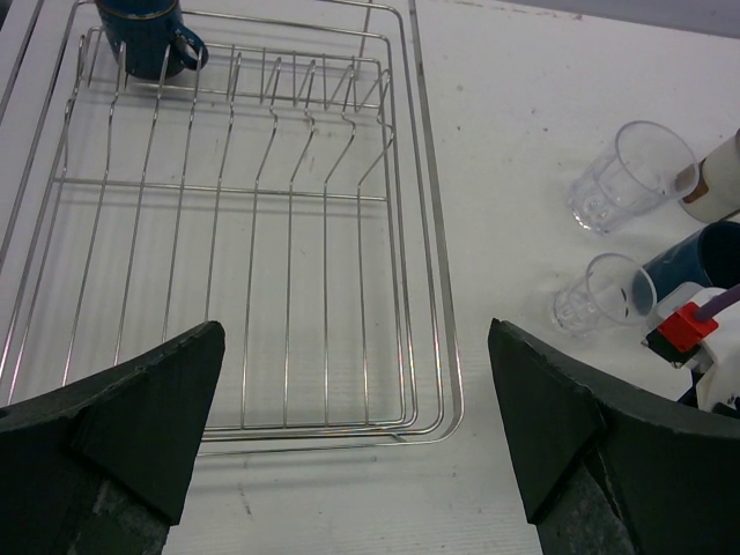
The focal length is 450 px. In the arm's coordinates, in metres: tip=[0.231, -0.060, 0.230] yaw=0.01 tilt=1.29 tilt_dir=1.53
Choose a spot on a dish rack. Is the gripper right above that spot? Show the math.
Dish rack: pixel (252, 191)
Where the gripper would land: (315, 433)
Gap right in the picture ~ -0.069 m
Gap up in the picture ~ 0.210 m
Picture right, in the arm's axes = (cos(yaw), sin(yaw)) = (cos(0.01), sin(0.01)) = (1.000, 0.010)
Picture up, in the arm's axes = (-sin(yaw), cos(yaw)) = (-0.010, 1.000)
Move = gap right * picture right + gap up * picture up = -0.069 * (1.000, 0.010) + 0.210 * (-0.010, 1.000) = (-0.071, 0.209) m
Target = tip + move = (0.231, -0.060) + (-0.071, 0.209) = (0.160, 0.149) m
Distance to move = sqrt((-0.071)**2 + 0.209**2) = 0.221 m
Lined up (within 0.02 m)? 0.221 >= 0.02, so no
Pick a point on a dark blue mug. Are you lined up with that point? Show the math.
Dark blue mug: pixel (150, 26)
Where the gripper would land: (315, 433)
Gap right in the picture ~ -0.154 m
Gap up in the picture ~ 0.299 m
Picture right, in the arm's axes = (cos(yaw), sin(yaw)) = (cos(0.01), sin(0.01)) = (1.000, 0.010)
Picture up, in the arm's axes = (-sin(yaw), cos(yaw)) = (-0.010, 1.000)
Move = gap right * picture right + gap up * picture up = -0.154 * (1.000, 0.010) + 0.299 * (-0.010, 1.000) = (-0.157, 0.297) m
Target = tip + move = (0.231, -0.060) + (-0.157, 0.297) = (0.074, 0.237) m
Distance to move = sqrt((-0.157)**2 + 0.297**2) = 0.336 m
Lined up (within 0.02 m)? 0.336 >= 0.02, so no
